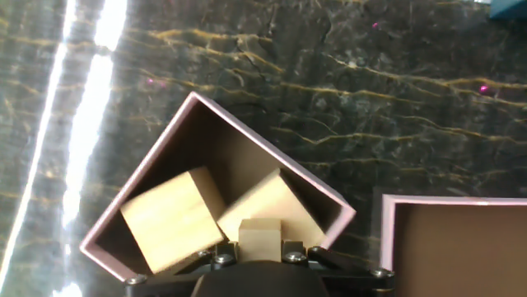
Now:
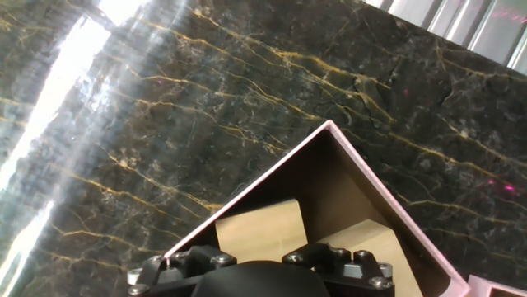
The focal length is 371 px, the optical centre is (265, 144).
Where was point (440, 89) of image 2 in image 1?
[320, 27]
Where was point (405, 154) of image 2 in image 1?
[300, 99]
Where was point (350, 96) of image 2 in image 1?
[236, 57]
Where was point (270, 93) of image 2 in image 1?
[161, 75]
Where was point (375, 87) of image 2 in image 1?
[257, 43]
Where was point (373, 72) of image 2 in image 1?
[252, 28]
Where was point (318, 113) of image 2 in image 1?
[210, 82]
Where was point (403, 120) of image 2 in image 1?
[291, 68]
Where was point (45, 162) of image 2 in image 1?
out of view
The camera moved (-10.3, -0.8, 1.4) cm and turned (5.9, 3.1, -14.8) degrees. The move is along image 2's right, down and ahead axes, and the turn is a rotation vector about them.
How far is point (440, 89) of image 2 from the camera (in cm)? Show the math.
Same point in image 1: (320, 27)
Lens distortion: small
Without the rotation = (320, 27) rotated by (-5.9, -3.1, 14.8) degrees = (321, 83)
Shift in x = 321 - 440 = -119 px
Pixels from centre = 321 - 265 = 56 px
Depth = (focal length · move right - pixels from centre · move ahead) / shift = (371 · (-10.3) - 56 · 1.4) / (-119) = (-3821.3 - 78.4) / (-119) = -3899.7 / (-119) = 32.8 cm
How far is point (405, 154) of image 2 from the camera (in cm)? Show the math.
Same point in image 1: (300, 99)
Lens distortion: small
Without the rotation = (300, 99) rotated by (-5.9, -3.1, 14.8) degrees = (285, 145)
Shift in x = 285 - 405 = -120 px
Pixels from centre = 285 - 265 = 20 px
Depth = (focal length · move right - pixels from centre · move ahead) / shift = (371 · (-10.3) - 20 · 1.4) / (-120) = (-3821.3 - 28) / (-120) = -3849.3 / (-120) = 32.1 cm
